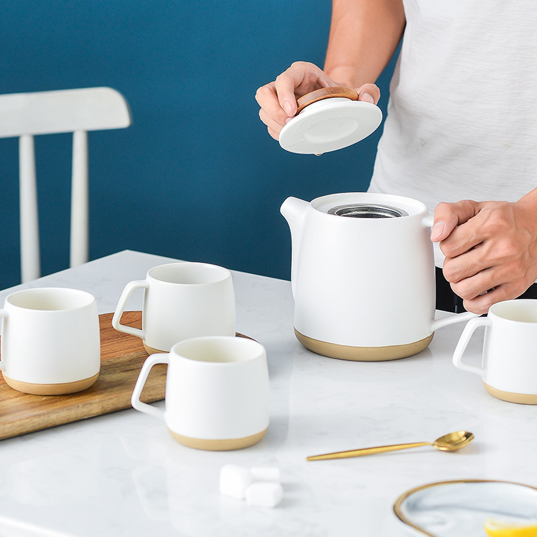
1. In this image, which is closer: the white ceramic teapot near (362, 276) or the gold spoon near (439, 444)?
the gold spoon
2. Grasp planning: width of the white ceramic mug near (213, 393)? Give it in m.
around 0.090 m
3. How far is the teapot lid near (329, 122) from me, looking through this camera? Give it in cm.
around 117.2 cm
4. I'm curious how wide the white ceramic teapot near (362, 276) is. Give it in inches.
around 5.5 in
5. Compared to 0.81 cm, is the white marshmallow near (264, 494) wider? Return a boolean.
true
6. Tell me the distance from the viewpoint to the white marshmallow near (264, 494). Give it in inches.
around 34.0 in
